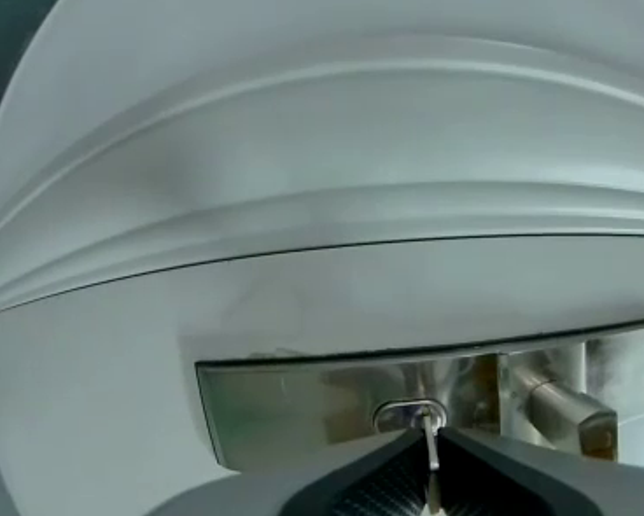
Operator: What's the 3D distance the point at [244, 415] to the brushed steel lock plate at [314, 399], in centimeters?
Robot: 4.0 centimeters
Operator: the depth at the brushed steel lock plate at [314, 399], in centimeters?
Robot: 11.7 centimeters
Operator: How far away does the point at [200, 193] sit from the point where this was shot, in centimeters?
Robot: 14.3 centimeters
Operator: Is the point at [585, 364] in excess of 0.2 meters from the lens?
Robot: No
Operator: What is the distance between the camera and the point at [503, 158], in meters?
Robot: 0.111 meters
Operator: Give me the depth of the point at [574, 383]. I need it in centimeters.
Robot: 8.3 centimeters
